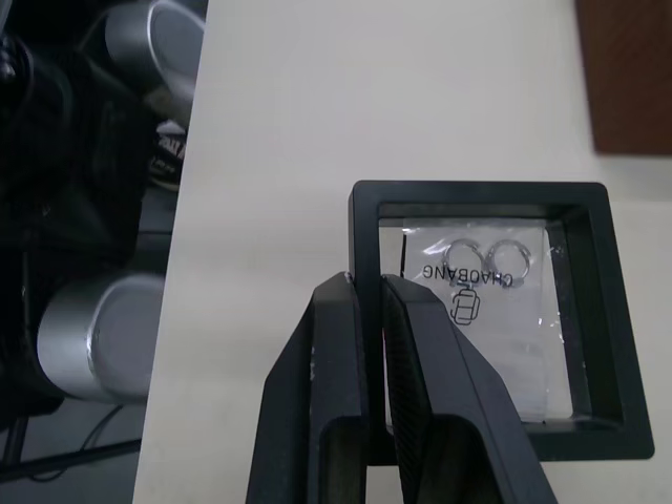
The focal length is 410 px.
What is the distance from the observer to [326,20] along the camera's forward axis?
192 mm

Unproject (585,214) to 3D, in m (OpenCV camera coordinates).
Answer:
(0.063, -0.009, 0.102)

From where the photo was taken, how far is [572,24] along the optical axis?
19.1 centimetres

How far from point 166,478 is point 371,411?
92 millimetres

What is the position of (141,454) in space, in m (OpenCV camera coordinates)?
(-0.066, 0.069, 0.140)

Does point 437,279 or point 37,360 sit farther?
point 37,360

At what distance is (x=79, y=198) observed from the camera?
246 millimetres

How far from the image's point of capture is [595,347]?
0.322 ft

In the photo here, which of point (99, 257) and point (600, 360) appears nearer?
point (600, 360)

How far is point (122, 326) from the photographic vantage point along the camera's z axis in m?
0.271

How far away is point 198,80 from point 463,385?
0.175 meters

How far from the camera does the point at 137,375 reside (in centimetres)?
27.2

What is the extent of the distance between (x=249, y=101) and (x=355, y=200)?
104mm

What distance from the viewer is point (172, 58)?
33.2 cm

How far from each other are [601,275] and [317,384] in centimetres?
7.6

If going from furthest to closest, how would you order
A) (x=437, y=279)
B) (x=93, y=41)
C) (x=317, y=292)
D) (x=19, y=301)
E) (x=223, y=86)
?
1. (x=93, y=41)
2. (x=19, y=301)
3. (x=223, y=86)
4. (x=437, y=279)
5. (x=317, y=292)

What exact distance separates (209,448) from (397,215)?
10.3 cm

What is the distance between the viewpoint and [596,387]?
0.097 metres

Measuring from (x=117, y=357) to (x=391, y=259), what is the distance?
0.750 ft

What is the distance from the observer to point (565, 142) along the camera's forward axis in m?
0.173

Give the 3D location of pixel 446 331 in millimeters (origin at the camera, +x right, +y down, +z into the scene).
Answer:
(19, 14, 70)

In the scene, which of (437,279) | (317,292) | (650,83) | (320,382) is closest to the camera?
(320,382)
